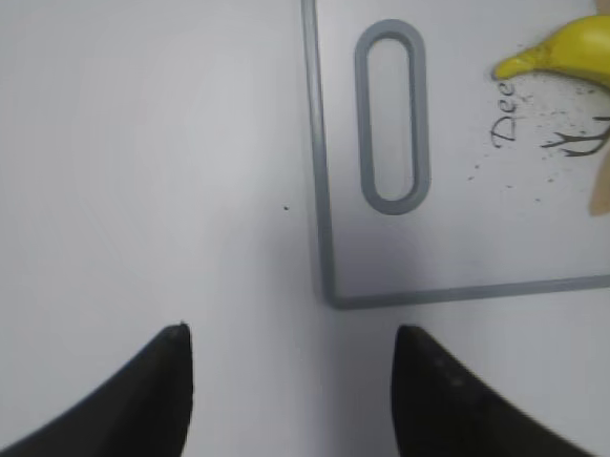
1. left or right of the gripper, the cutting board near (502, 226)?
right
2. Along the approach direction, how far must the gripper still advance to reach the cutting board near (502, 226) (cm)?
19.0
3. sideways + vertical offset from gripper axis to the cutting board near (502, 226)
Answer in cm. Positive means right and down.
12.7, 3.5
